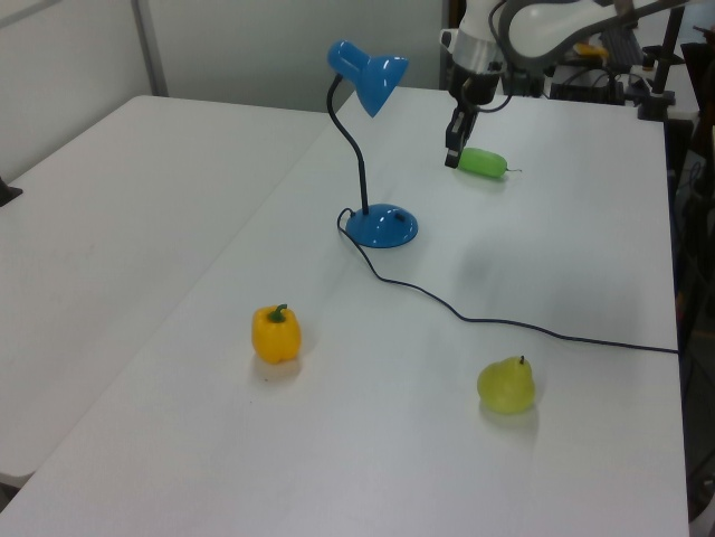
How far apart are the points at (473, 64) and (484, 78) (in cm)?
3.4
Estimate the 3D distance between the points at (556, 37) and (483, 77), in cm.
18.5
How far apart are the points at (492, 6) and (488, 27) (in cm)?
3.1
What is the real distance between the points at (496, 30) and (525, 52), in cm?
11.6
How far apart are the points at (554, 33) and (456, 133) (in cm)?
24.3
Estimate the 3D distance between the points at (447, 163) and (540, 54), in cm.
30.3
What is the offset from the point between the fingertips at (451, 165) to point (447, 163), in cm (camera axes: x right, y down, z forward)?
-0.9, 0.0, -1.1
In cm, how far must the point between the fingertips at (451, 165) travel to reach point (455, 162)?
2.0
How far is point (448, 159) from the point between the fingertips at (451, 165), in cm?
2.1
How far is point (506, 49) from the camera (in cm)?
93.6
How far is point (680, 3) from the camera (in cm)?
84.5
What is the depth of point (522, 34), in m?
0.90
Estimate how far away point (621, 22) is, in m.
0.86
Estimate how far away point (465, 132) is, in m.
1.14
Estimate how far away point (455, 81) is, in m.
1.08
